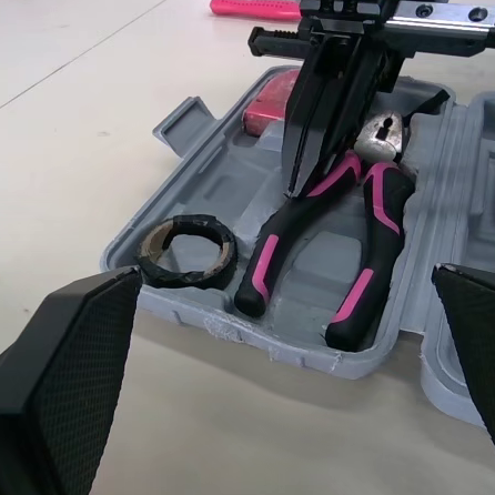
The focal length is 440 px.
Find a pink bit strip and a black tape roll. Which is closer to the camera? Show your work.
Pink bit strip: at (349, 304), depth ≈ 15.6 cm
Black tape roll: at (201, 225), depth ≈ 19.2 cm
Comparison: 15.6 < 19.2
Answer: pink bit strip
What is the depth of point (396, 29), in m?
0.178
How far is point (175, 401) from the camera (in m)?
0.142
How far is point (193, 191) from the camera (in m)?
0.215
